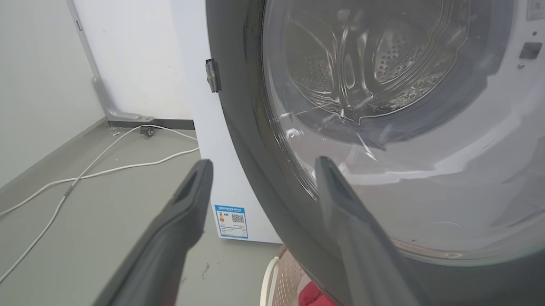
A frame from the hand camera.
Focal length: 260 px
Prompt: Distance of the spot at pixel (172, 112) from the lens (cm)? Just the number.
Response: 114.3

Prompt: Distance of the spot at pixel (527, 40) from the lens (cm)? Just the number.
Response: 32.7

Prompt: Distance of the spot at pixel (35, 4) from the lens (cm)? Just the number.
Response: 79.1

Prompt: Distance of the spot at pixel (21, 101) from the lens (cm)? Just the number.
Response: 79.6

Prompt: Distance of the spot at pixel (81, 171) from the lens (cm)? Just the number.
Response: 95.5

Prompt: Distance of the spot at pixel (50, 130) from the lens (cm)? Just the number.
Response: 90.7

